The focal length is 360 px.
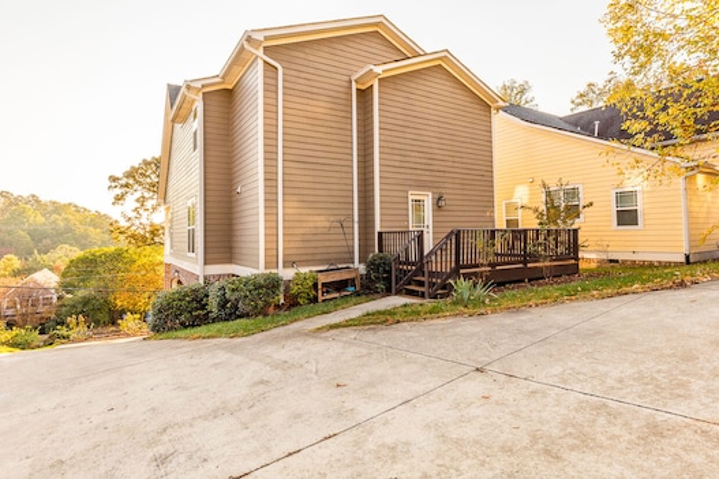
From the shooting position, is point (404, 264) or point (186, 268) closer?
point (404, 264)

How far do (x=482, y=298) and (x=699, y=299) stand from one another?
10.8 feet

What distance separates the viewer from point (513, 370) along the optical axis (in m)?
3.61

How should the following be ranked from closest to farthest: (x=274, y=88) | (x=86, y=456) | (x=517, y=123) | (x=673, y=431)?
(x=673, y=431) < (x=86, y=456) < (x=274, y=88) < (x=517, y=123)

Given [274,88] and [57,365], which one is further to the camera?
[274,88]

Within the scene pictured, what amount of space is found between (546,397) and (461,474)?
4.21 ft

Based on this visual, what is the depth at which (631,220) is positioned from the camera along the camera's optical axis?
12.4 m

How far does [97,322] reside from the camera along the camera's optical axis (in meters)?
21.8

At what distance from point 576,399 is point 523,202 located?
44.1 feet

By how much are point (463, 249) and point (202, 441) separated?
258 inches

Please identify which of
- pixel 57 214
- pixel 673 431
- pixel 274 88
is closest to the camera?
pixel 673 431

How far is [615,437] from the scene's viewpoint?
235 cm

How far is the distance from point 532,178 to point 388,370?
1346 cm

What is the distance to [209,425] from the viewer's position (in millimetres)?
3177

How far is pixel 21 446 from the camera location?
10.5 ft

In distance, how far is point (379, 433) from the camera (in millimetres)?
2683

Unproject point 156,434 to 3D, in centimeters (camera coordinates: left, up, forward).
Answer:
(167, -160, 312)

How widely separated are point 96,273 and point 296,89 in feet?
71.5

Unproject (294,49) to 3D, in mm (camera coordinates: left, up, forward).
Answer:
(1640, 4791, 8992)

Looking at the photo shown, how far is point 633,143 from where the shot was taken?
29.0ft

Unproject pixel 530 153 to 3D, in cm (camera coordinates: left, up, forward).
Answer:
(-722, 366, 1496)

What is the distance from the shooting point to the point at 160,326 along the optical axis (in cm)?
946

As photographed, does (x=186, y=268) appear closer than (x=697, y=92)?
No
